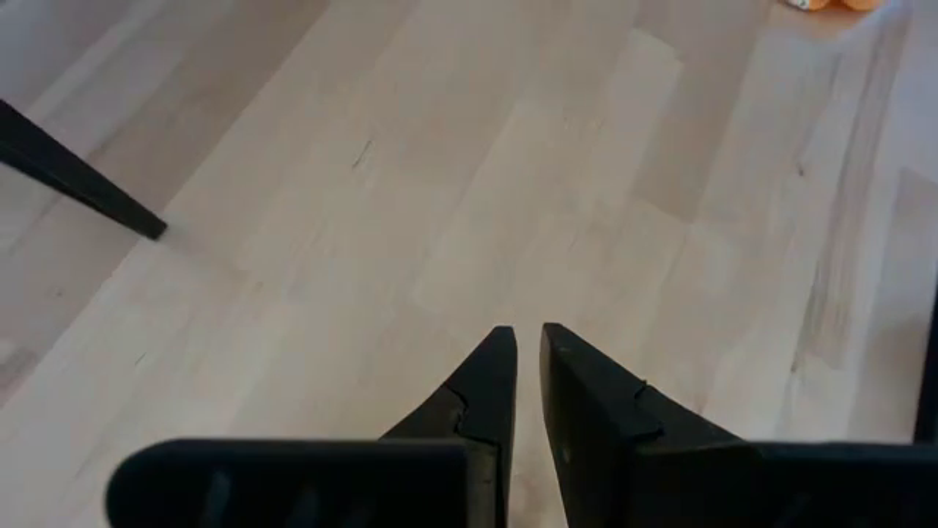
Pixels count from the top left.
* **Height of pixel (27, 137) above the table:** 10.3 centimetres.
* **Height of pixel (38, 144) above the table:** 9.8 centimetres.
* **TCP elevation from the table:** 16.1 centimetres.
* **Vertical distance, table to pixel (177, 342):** 0.0 centimetres.
